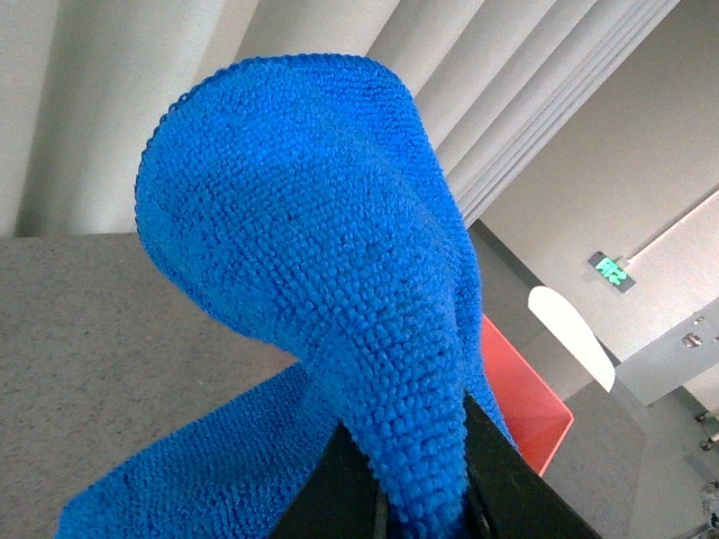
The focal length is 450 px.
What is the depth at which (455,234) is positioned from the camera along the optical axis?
12.6 centimetres

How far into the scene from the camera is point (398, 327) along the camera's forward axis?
0.245 ft

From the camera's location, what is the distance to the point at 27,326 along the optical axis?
36.8 cm

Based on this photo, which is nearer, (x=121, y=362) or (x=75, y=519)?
(x=75, y=519)

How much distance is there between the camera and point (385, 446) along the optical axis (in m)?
0.069

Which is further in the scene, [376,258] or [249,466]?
[249,466]

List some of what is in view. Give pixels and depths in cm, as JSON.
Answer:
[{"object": "towel", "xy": [302, 247], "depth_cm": 8.5}]

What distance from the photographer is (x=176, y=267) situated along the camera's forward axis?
0.103 m

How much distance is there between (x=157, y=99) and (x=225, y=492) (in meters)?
0.390

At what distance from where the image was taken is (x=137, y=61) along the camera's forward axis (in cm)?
37.2

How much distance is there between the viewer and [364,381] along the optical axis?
0.235 feet

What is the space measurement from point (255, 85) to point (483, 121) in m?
0.838

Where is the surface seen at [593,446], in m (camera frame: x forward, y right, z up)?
(0.881, 0.466, -0.338)

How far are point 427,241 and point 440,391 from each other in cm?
3.2

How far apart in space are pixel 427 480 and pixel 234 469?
61 millimetres

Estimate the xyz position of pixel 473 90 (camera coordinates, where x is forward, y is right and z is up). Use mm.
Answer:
(700, 180, 292)

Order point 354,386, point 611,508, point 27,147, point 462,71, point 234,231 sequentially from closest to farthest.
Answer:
1. point 354,386
2. point 234,231
3. point 27,147
4. point 462,71
5. point 611,508

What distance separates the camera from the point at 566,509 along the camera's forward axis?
0.197ft
